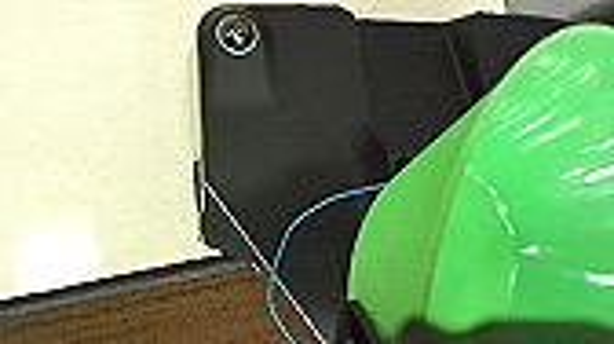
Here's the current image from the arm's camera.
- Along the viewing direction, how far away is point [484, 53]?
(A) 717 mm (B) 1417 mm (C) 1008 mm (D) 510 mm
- (D) 510 mm
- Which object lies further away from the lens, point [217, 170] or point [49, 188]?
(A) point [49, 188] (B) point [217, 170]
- (A) point [49, 188]
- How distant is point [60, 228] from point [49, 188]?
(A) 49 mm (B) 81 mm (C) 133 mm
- (B) 81 mm
